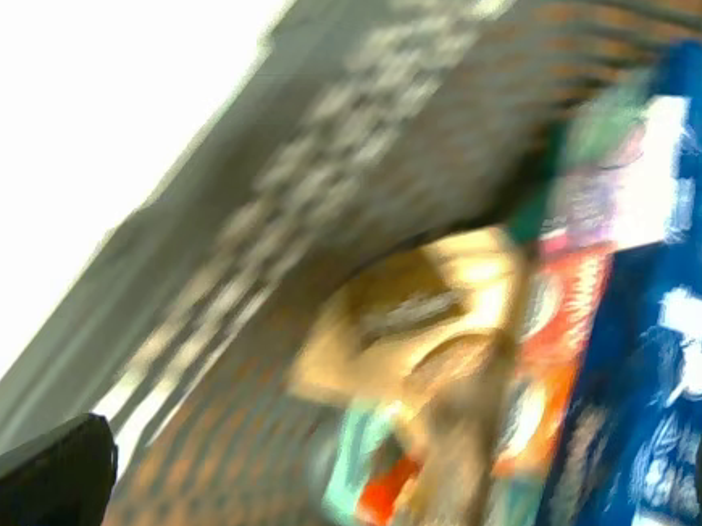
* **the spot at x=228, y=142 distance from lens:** 23.0 centimeters
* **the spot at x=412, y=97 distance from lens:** 29.2 centimeters
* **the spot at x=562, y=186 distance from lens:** 29.2 centimeters
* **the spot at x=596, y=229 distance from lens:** 24.6 centimeters
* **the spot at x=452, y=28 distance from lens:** 27.8 centimeters
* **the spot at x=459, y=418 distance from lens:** 26.6 centimeters
